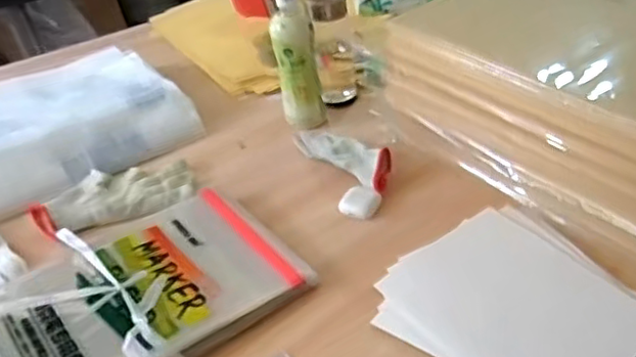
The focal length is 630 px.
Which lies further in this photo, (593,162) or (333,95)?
(333,95)

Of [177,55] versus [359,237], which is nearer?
[359,237]

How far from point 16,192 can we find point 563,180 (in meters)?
0.705

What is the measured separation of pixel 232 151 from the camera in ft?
3.291

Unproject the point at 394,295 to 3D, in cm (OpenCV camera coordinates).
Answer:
(9.0, 13.1, 71.2)

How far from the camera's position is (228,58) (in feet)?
3.977

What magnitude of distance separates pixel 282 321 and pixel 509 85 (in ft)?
1.236

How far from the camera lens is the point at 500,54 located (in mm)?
1204

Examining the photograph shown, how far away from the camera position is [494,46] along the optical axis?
1.197 metres

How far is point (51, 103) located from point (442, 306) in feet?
2.231

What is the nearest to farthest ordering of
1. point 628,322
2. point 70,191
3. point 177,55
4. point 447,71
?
point 628,322 < point 447,71 < point 70,191 < point 177,55

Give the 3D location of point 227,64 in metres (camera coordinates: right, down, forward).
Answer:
(-0.149, -0.206, 1.202)

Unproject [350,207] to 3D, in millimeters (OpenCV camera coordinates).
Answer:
(48, 37, 842)

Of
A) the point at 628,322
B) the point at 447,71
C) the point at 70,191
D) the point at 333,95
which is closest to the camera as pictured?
the point at 628,322

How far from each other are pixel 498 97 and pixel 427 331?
0.293 m

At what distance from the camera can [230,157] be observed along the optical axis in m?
0.991

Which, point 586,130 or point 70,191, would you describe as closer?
point 586,130

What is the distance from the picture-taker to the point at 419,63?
2.698 feet

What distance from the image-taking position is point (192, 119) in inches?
40.63

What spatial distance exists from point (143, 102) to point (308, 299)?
1.455 feet

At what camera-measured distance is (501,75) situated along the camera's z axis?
2.411 feet

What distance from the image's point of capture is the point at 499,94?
74.2cm

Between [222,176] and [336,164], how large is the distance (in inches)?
6.64
